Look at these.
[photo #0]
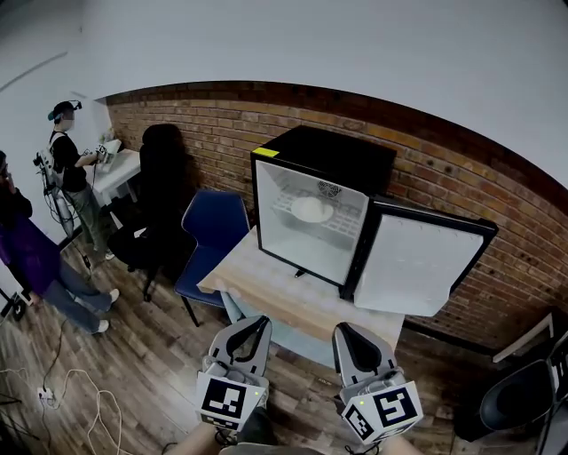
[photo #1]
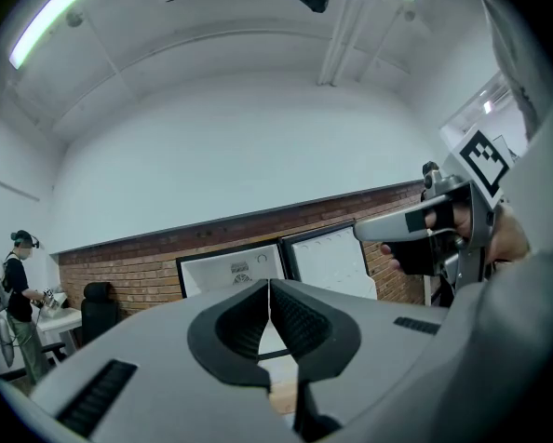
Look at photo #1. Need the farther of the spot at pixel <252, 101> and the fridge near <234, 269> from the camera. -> The spot at pixel <252, 101>.
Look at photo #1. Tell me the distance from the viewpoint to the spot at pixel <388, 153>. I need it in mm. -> About 1079 mm.
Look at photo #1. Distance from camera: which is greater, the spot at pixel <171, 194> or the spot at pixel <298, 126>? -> The spot at pixel <298, 126>.
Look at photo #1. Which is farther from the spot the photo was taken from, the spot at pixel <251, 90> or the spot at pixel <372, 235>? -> The spot at pixel <251, 90>.
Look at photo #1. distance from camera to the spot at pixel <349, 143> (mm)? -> About 1019 mm.
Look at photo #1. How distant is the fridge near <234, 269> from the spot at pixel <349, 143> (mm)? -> About 1268 mm.
